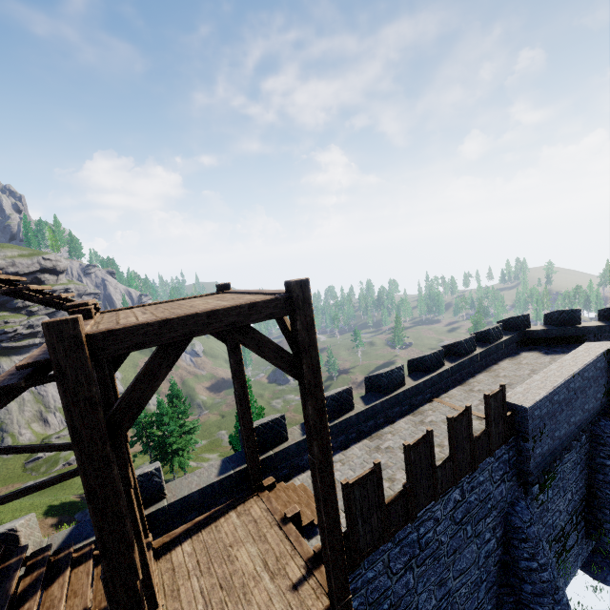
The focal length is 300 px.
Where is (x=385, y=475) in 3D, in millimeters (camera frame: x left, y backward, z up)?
(-2564, -9711, -5417)

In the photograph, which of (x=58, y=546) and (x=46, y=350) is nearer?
(x=46, y=350)

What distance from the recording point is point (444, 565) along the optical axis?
9.20 metres

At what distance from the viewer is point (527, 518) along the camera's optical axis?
10.9 metres

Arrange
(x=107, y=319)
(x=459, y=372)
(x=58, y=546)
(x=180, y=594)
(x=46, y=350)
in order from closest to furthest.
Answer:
(x=46, y=350) → (x=107, y=319) → (x=180, y=594) → (x=58, y=546) → (x=459, y=372)

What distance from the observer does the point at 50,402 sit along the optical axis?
65125 millimetres

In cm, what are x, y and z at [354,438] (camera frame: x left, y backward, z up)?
(-189, -1174, -516)

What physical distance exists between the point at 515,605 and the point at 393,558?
735 cm

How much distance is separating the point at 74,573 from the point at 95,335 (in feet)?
19.6

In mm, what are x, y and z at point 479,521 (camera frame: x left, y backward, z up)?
(-5828, -10164, -7226)

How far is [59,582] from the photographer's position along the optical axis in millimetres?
5621

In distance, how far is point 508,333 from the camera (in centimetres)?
1888

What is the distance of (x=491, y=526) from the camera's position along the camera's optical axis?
10586 mm

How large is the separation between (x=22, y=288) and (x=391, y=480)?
1022 cm

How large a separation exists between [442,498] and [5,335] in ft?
280

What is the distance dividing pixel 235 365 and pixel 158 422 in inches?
1461

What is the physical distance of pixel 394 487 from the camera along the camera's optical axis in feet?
30.0

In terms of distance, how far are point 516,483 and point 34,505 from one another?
46876 millimetres

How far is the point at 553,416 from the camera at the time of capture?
11734mm

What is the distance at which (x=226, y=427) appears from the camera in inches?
2729

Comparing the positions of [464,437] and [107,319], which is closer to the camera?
[107,319]

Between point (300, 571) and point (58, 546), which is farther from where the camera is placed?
point (58, 546)

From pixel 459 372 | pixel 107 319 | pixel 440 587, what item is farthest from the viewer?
pixel 459 372
